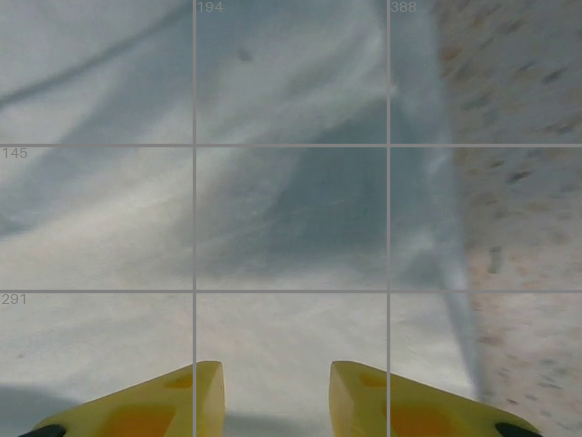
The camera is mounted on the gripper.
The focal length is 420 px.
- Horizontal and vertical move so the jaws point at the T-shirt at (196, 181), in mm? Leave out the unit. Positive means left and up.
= (+22, +33)
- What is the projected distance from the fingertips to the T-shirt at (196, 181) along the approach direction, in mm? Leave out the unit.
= 41
